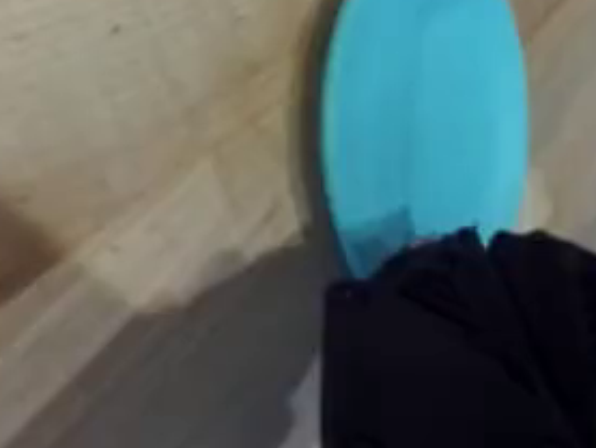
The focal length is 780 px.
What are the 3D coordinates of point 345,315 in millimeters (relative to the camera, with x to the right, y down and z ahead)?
(9, 18, 158)

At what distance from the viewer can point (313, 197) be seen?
200 mm

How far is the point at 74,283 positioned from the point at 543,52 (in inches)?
8.77

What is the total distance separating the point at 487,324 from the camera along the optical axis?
15.7cm

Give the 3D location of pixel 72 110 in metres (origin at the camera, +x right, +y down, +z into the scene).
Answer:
(-0.042, -0.021, 0.144)

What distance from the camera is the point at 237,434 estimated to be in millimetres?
185

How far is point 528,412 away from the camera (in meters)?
0.134

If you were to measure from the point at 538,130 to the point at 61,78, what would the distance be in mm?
215

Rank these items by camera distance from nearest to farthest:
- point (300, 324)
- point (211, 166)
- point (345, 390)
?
point (345, 390)
point (211, 166)
point (300, 324)

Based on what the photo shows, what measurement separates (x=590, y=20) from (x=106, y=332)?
0.273 meters

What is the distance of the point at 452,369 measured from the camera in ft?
0.471

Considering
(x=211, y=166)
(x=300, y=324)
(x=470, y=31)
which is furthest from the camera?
(x=470, y=31)

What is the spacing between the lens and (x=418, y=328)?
0.503 ft

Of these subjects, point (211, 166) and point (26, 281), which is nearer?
point (26, 281)

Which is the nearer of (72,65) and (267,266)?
(72,65)

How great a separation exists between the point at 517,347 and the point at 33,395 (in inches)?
3.54

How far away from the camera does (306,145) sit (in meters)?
0.197

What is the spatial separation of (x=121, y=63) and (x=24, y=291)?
4.7 centimetres

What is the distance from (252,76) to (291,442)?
0.092 meters

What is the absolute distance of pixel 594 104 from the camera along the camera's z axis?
0.351 metres

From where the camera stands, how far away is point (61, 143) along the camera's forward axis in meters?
0.143

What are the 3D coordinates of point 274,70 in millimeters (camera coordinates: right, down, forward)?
(-6, -37, 186)

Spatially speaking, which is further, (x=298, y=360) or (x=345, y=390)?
(x=298, y=360)
